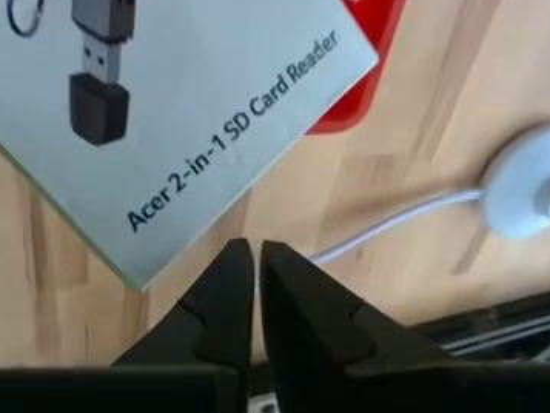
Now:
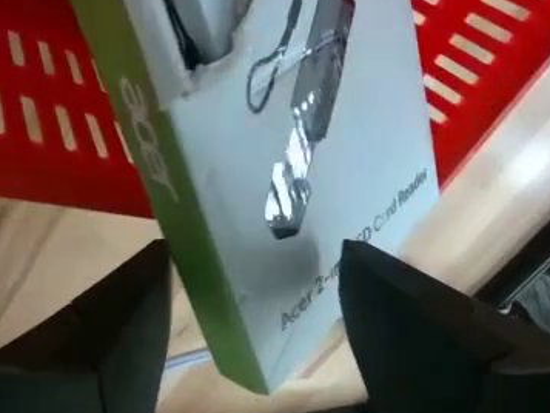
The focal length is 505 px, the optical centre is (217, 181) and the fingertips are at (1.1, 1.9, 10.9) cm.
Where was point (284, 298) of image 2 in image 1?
[130, 201]
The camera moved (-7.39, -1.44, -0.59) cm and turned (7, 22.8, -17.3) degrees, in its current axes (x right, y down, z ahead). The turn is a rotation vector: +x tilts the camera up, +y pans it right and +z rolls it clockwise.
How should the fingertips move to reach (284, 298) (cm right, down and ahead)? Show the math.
Match in image 1: (130, 201)
Lens distortion: small
Corrected for the turn = (130, 201) rotated by (-7, -22.8, 17.3) degrees = (-118, 206)
Disparity in x = -118 − 284 = -402 px
Pixels from centre = -118 − 217 = -335 px
Depth = (focal length × move right − pixels from centre × move ahead) ÷ disparity = (505 × (-7.39) − (-335) × (-0.59)) ÷ (-402) = (-3731.95 − 197.65) ÷ (-402) = -3929.6 ÷ (-402) = 9.8 cm
Right of the camera = (x − centre x) × depth ÷ focal length = (284 − 217) × 9.8 ÷ 505 = 1.3 cm
Down from the camera = (y − centre y) × depth ÷ focal length = (298 − 181) × 9.8 ÷ 505 = 2.3 cm
From the fingertips = (right, down, depth) − fingertips = (1.3, 2.3, 9.8) − (1.1, 1.9, 10.9) = (0.2, 0.4, -1.1) cm
Would the fingertips close on that exact spot? yes
